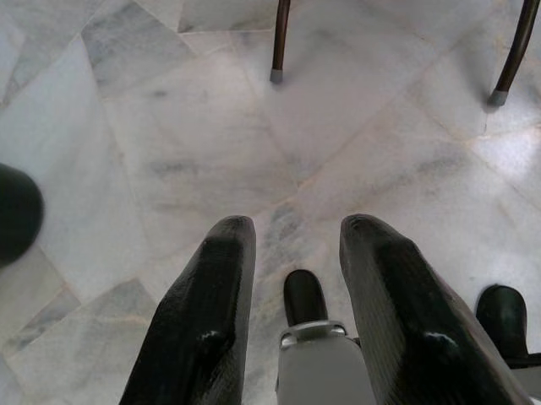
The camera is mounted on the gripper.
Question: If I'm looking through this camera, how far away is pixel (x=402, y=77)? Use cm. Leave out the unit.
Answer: 67.0

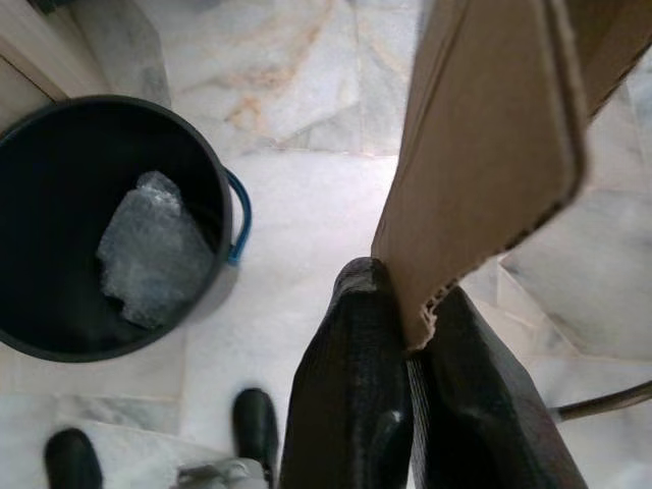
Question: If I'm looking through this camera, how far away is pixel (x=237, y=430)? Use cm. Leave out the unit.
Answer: 64.9

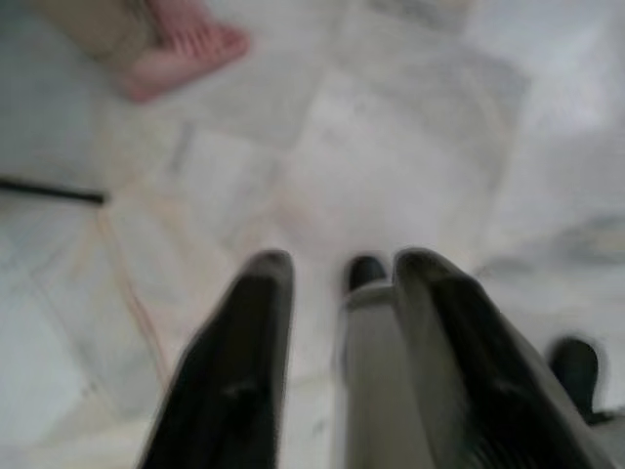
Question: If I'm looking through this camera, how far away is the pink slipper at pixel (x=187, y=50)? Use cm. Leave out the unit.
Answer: 70.1

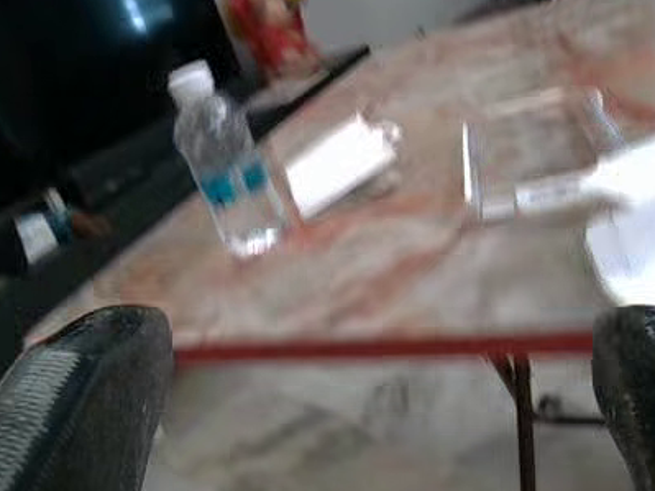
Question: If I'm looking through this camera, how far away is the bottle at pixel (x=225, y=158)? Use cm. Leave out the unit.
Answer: 47.5

